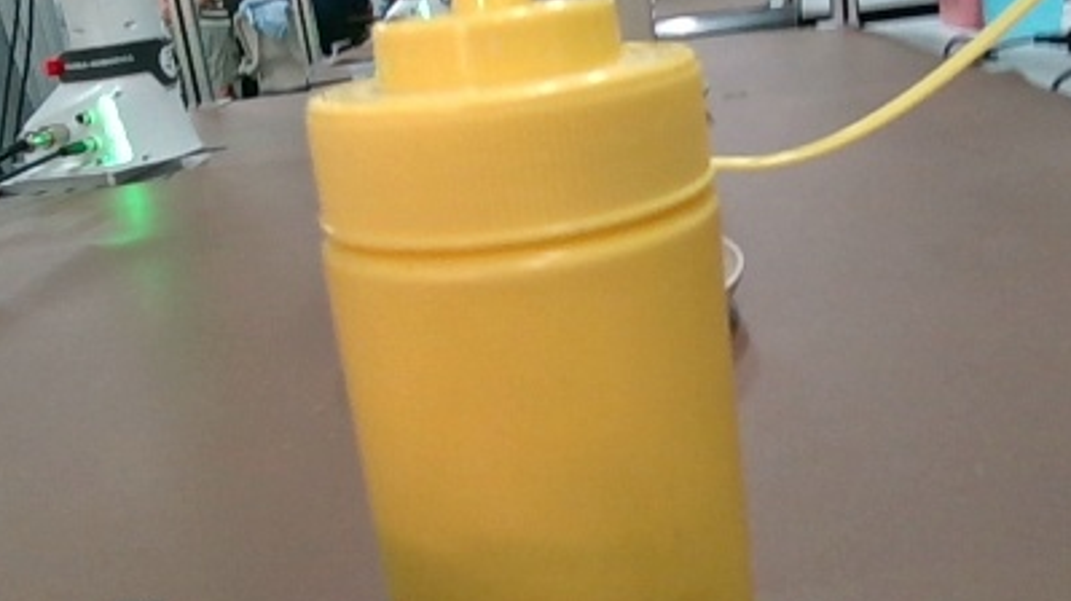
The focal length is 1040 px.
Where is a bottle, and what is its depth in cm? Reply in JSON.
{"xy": [532, 417], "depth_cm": 14.0}
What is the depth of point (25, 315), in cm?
67.8
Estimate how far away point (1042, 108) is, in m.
0.89
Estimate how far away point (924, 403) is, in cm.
38.9
